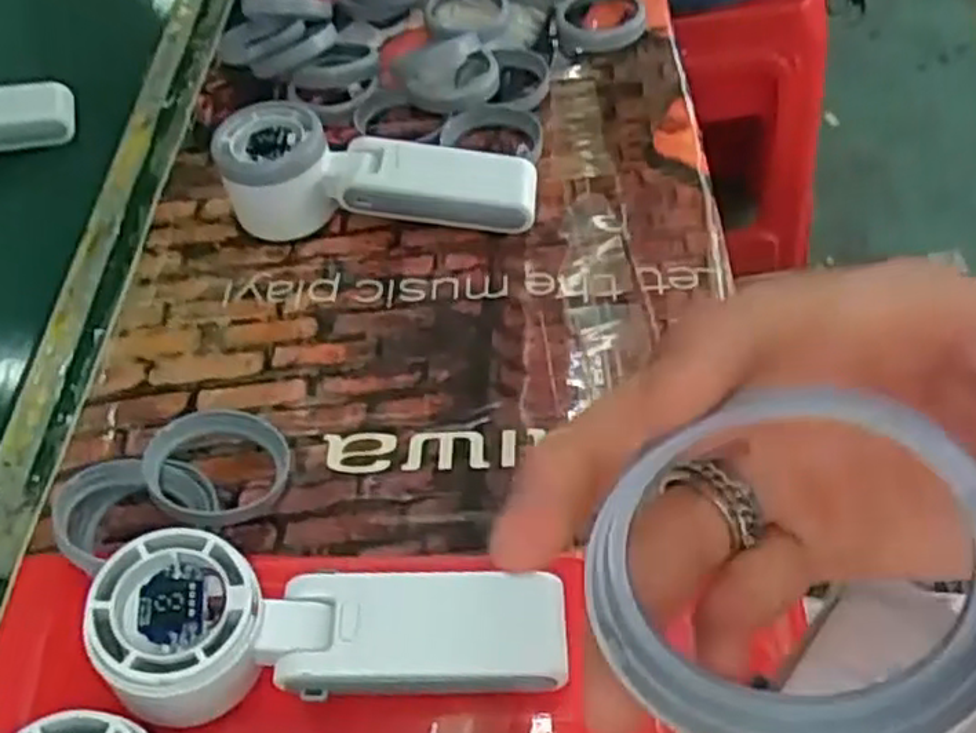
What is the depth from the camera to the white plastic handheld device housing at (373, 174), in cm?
48.7
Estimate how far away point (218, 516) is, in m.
0.384
